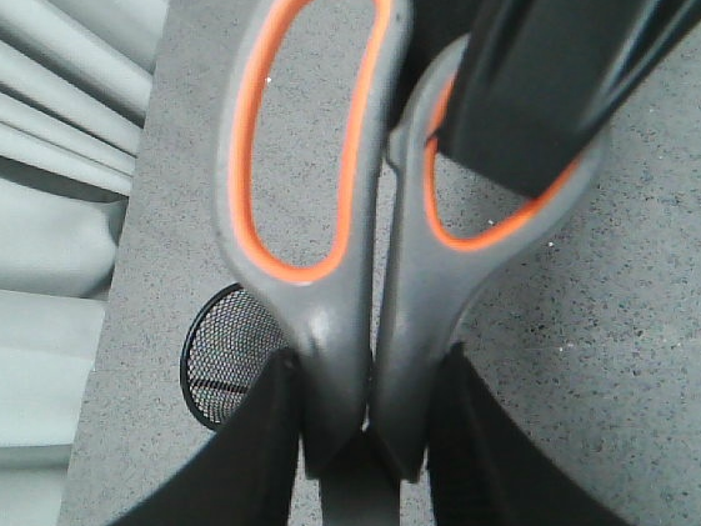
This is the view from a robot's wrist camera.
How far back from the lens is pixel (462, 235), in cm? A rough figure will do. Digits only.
43
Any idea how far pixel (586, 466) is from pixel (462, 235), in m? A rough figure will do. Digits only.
0.16
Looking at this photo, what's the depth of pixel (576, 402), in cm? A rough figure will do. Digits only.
36
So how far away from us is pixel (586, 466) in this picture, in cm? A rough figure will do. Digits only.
35
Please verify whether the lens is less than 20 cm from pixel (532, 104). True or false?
true
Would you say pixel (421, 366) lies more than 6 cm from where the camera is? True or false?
true
